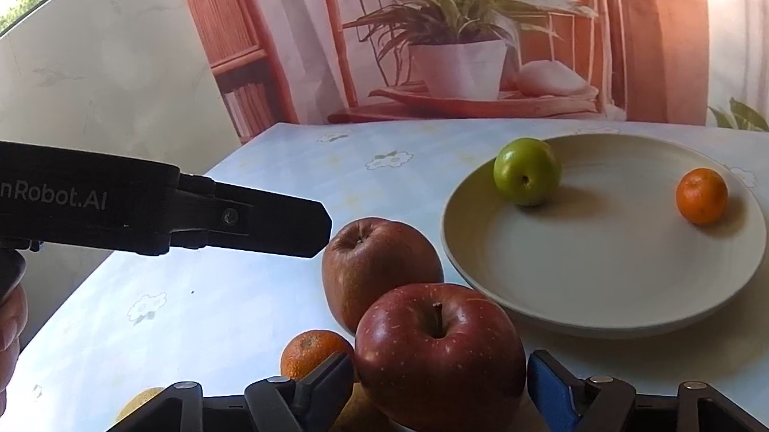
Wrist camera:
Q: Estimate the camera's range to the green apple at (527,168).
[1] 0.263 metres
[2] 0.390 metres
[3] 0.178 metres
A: [1] 0.263 metres
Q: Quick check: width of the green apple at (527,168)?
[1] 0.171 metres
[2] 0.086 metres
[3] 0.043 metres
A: [3] 0.043 metres
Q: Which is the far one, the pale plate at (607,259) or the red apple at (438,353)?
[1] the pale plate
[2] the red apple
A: [1] the pale plate
